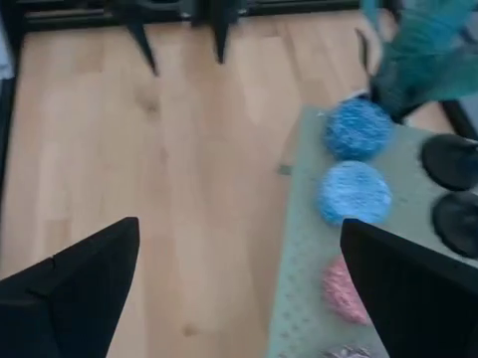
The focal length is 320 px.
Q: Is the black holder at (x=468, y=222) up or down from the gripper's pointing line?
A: down
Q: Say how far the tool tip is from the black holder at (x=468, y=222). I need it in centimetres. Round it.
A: 30
